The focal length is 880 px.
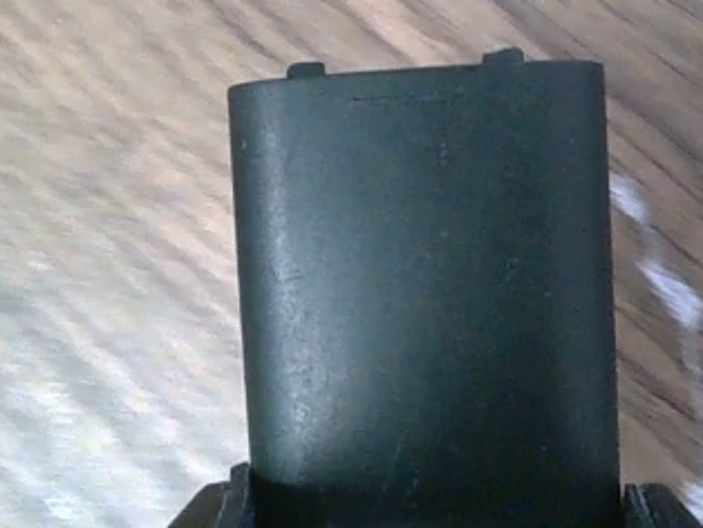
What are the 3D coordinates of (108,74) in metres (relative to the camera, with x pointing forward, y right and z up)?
(0.160, -0.043, 0.034)

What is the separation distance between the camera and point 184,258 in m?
0.155

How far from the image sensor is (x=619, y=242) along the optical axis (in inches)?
5.19

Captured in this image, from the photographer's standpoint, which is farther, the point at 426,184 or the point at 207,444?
the point at 207,444

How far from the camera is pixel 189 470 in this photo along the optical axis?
15.3 centimetres

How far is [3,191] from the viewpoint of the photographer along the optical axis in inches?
6.53

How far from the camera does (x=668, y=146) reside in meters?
0.130

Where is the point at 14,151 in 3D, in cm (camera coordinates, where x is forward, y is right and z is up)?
(16.5, -6.0, 2.1)

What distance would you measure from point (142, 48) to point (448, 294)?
9.5 cm

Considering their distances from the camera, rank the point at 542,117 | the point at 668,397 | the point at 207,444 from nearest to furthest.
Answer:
1. the point at 542,117
2. the point at 668,397
3. the point at 207,444

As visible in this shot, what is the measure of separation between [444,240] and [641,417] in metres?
0.063

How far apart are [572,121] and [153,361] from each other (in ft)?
0.314

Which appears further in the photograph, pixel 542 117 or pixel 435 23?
pixel 435 23

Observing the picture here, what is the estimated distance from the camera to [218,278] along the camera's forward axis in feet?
0.500

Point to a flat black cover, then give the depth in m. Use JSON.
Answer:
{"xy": [430, 361], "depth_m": 0.087}

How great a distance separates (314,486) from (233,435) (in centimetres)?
6.3

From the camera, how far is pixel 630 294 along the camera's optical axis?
13.1 centimetres

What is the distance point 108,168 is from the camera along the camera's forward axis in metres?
0.160
